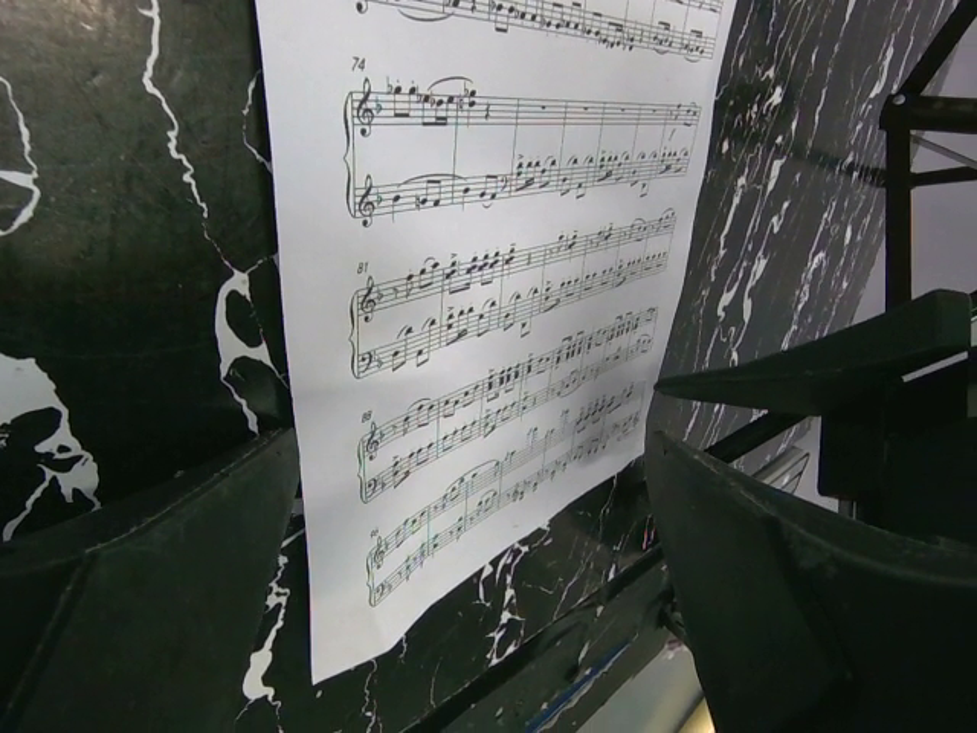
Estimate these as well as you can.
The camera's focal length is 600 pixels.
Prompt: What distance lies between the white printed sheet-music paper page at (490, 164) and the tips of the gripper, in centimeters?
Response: 8.0

